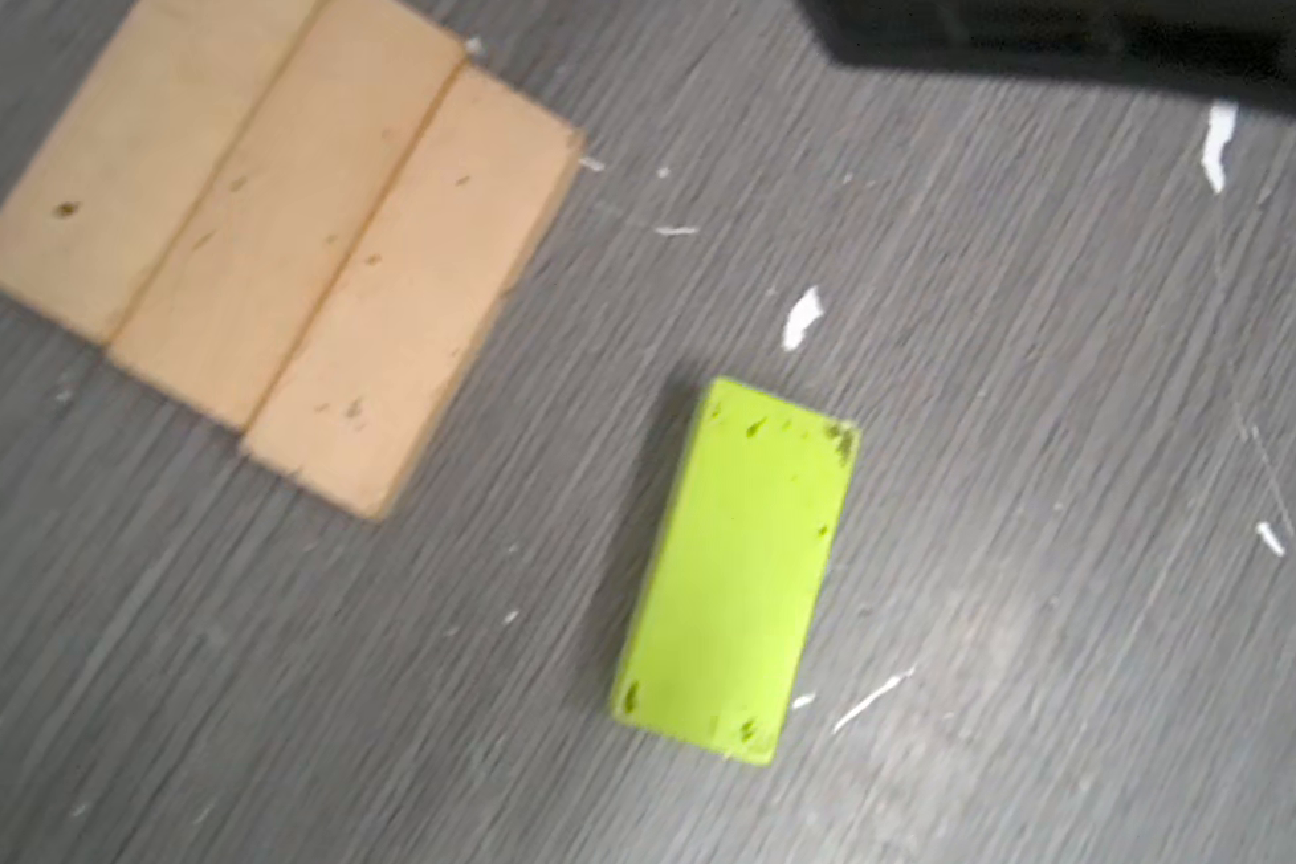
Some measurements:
### Along the camera's left-right direction, which way would the lime green block at pixel (x=718, y=634) have to move to get farther from the orange block at pixel (x=206, y=341): left or right? Return JSON.
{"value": "right"}

### With a dark bar growing down from the image's top, would the orange block at pixel (x=206, y=341) stay uncovered longer than the lime green block at pixel (x=718, y=634)? Return JSON.
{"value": "no"}

### Nudge the lime green block at pixel (x=718, y=634) a little leftward in the picture: are the orange block at pixel (x=206, y=341) and the lime green block at pixel (x=718, y=634) then closer together or further apart? Return JSON.
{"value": "closer together"}

